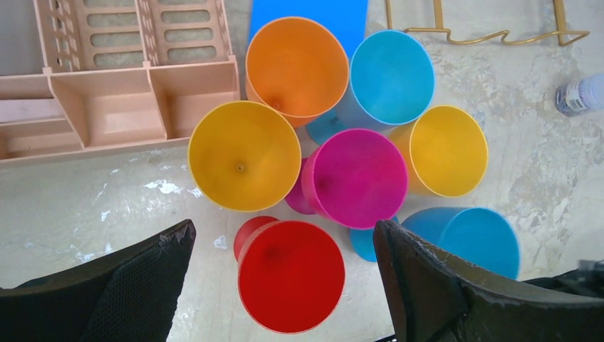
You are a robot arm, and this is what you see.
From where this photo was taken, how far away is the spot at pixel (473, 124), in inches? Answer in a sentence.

From the viewpoint of this photo, the spot at pixel (473, 124) is 11.1 inches away.

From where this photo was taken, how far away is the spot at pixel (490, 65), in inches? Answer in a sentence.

From the viewpoint of this photo, the spot at pixel (490, 65) is 19.6 inches away.

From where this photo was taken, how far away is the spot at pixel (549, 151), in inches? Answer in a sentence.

From the viewpoint of this photo, the spot at pixel (549, 151) is 20.3 inches away.

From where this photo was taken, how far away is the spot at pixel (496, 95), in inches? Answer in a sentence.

From the viewpoint of this photo, the spot at pixel (496, 95) is 19.5 inches away.

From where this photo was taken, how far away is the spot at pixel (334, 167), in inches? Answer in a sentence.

From the viewpoint of this photo, the spot at pixel (334, 167) is 12.9 inches away.

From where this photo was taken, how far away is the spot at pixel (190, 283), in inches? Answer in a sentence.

From the viewpoint of this photo, the spot at pixel (190, 283) is 14.3 inches away.

